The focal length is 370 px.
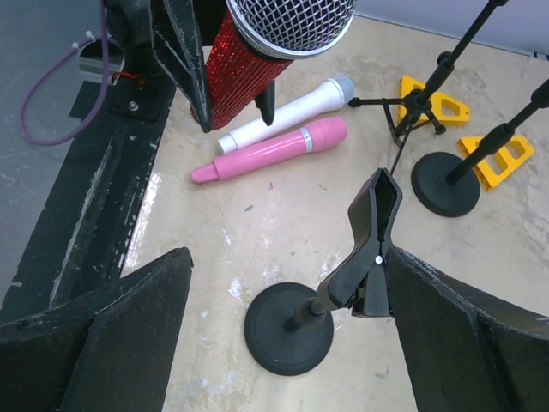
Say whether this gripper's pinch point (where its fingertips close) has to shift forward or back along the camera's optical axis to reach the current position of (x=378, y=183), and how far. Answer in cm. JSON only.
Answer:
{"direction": "forward", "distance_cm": 5.0}

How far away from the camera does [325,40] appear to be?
0.14m

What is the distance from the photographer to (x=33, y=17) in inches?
23.49

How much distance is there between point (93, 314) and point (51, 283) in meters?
0.42

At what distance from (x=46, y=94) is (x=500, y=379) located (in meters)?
0.63

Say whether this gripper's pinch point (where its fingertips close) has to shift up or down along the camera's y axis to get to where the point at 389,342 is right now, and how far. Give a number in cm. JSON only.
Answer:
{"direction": "down", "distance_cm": 14.5}

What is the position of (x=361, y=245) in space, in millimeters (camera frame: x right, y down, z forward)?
(45, 20, 189)

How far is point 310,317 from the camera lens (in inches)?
13.05

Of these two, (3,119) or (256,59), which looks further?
(3,119)

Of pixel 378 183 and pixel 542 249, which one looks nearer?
pixel 378 183

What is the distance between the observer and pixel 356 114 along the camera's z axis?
24.01 inches

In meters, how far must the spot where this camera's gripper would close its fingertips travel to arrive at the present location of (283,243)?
0.36

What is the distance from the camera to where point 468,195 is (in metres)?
0.55

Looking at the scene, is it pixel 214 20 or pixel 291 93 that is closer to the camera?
pixel 214 20

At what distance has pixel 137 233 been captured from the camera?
48.4 cm

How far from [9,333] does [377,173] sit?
0.559 ft

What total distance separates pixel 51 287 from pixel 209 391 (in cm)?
21.8

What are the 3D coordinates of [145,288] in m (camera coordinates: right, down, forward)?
(-0.035, 0.023, 0.103)

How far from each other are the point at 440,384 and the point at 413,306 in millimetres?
24

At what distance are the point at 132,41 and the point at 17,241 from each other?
28.5 cm

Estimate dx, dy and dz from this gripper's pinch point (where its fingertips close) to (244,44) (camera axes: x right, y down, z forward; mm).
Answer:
(-19, -104, 27)

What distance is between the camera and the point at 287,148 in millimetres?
528

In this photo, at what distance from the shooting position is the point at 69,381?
0.228 ft

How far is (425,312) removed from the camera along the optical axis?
0.333ft

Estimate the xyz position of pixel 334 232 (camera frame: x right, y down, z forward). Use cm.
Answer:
(8.4, 3.7, 51.8)

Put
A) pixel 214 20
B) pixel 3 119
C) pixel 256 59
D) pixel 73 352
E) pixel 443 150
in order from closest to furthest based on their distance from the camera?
pixel 73 352
pixel 256 59
pixel 214 20
pixel 3 119
pixel 443 150

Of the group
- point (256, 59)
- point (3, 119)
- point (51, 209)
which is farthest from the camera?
point (3, 119)
